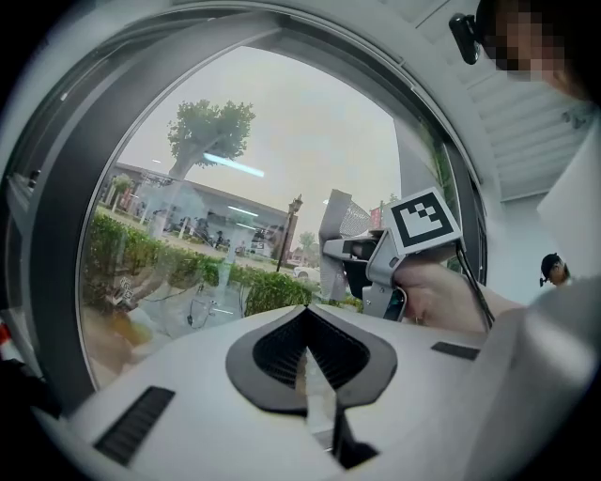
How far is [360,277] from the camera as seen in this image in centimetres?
19.7

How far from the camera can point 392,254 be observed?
0.414 ft

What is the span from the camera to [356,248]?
181 mm

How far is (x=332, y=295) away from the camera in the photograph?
21.4 centimetres

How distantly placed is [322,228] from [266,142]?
0.557 metres

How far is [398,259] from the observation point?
12.0cm

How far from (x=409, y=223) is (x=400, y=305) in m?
0.088

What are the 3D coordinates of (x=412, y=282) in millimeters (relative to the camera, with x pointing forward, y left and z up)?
(115, -108, -45)

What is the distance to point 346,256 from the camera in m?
0.190

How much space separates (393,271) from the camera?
0.393 ft

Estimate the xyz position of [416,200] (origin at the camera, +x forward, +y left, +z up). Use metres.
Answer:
(0.122, -0.119, 0.038)

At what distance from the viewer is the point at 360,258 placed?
17.7 centimetres

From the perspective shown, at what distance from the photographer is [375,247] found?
16.3 centimetres

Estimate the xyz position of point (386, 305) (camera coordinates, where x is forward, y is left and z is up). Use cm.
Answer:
(12.6, -8.7, -7.2)
